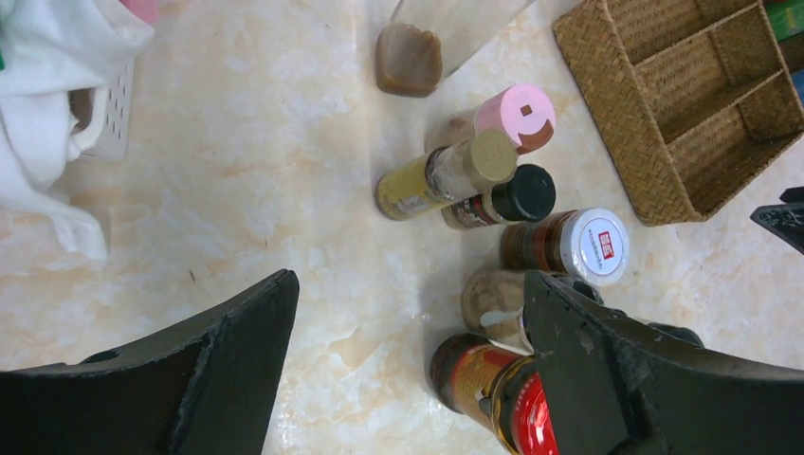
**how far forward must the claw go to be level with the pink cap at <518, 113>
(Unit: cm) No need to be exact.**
16 cm

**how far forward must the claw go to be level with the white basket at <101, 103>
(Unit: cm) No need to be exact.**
10 cm

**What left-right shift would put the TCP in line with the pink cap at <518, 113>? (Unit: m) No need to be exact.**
right by 0.07 m

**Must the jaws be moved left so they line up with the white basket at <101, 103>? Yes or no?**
yes

